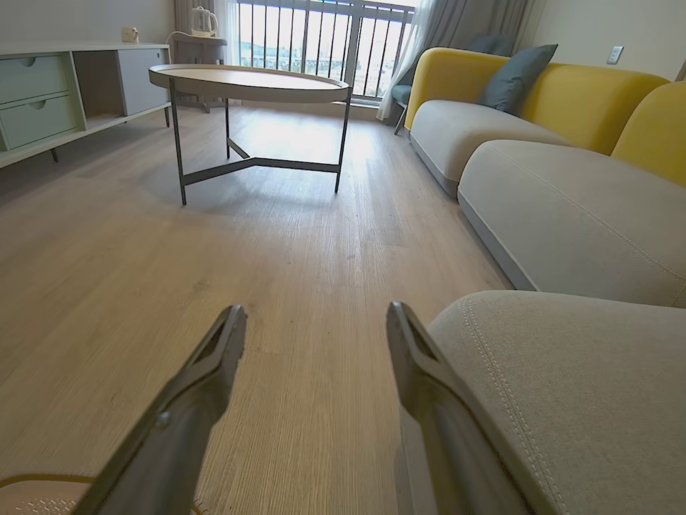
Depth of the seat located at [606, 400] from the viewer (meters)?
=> 0.308 meters
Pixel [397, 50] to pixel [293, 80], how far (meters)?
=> 2.485 meters
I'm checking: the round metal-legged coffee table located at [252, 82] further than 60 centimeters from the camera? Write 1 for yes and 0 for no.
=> 1
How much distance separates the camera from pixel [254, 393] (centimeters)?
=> 67.8 centimeters
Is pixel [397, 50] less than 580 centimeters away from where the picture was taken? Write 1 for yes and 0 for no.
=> 1
